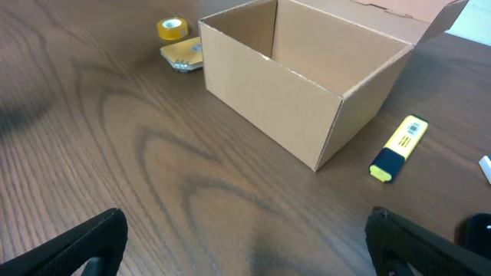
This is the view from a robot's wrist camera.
Q: Drag the yellow tape roll horizontally toward the nearest side edge of the frame. Which of its sides is at the front, left or right?
A: left
Q: With the picture turned half a revolution, where would the gripper lie relative to the yellow tape roll, right or left?
A: left
